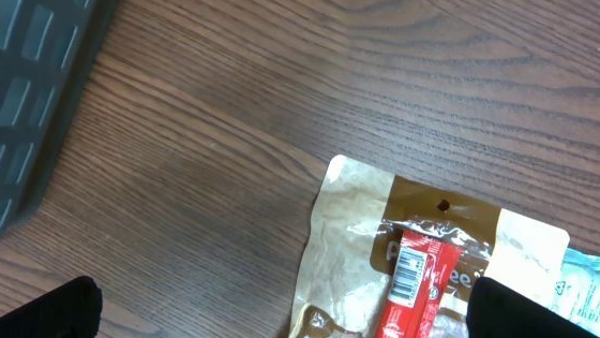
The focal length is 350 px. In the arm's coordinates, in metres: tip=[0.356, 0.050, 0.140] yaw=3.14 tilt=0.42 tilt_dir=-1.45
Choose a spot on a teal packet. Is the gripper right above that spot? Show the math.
Teal packet: pixel (588, 285)
Going straight down, the gripper lands at: (288, 214)
Offset right in the picture ≈ 0.189 m
Offset up in the picture ≈ -0.040 m
Picture right, in the arm's axes = (cos(yaw), sin(yaw)) = (cos(3.14), sin(3.14)) = (-1.000, 0.002)
Picture up, in the arm's axes = (-sin(yaw), cos(yaw)) = (-0.002, -1.000)
Move = offset right * picture right + offset up * picture up = 0.189 * (-1.000, 0.002) + (-0.040) * (-0.002, -1.000) = (-0.189, 0.040) m
Goal = tip + move = (0.356, 0.050) + (-0.189, 0.040) = (0.167, 0.090) m
Length of the move = sqrt((-0.189)^2 + 0.040^2) = 0.193 m
Lined up (within 0.02 m)? 0.193 >= 0.02, so no
